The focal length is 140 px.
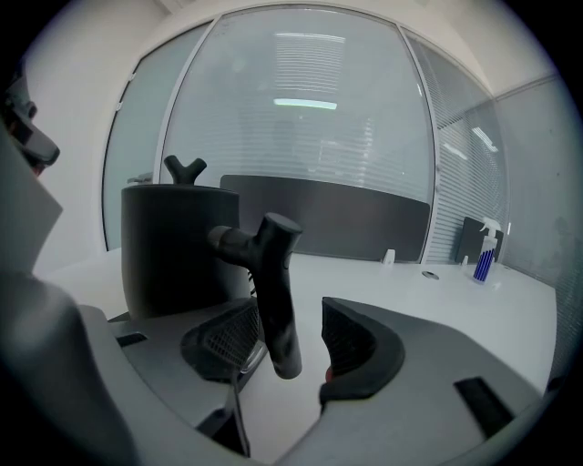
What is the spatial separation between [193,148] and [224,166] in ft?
0.620

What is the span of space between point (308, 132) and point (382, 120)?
1.010ft

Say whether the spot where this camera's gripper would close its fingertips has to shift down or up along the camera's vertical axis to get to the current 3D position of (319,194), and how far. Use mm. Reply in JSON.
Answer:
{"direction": "up", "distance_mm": 173}

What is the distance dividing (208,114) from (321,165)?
1.761 feet

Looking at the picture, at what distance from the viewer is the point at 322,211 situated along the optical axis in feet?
1.461

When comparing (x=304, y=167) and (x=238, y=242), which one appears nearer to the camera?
(x=238, y=242)

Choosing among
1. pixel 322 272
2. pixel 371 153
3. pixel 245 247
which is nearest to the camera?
pixel 245 247

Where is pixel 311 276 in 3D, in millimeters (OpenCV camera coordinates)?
(55, 123, 364)

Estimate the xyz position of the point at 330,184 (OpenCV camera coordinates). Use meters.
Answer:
(0.127, -0.152, 0.424)

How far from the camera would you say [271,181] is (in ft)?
1.434

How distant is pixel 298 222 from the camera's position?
45.9 centimetres

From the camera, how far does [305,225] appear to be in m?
0.459

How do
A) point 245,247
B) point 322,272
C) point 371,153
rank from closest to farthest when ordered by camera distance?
point 245,247 → point 322,272 → point 371,153

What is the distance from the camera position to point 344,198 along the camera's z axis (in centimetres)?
43.1

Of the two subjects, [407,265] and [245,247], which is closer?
[245,247]

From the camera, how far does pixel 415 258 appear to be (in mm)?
450

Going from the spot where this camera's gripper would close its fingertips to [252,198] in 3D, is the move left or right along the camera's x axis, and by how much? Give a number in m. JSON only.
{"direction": "left", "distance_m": 0.123}

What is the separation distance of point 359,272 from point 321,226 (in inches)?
7.60

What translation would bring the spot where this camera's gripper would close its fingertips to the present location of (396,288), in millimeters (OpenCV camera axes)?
(292, 103, 195)

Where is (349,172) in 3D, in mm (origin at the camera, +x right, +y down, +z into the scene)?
(209, -210, 449)

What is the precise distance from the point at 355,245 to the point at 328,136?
1.320 ft

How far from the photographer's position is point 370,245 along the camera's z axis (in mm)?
456

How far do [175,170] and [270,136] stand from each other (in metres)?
0.457

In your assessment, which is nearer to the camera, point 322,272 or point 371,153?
point 322,272

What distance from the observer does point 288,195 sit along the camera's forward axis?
44.2 cm

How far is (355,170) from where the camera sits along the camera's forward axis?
44.5 centimetres

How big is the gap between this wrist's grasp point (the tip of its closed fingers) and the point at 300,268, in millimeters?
299
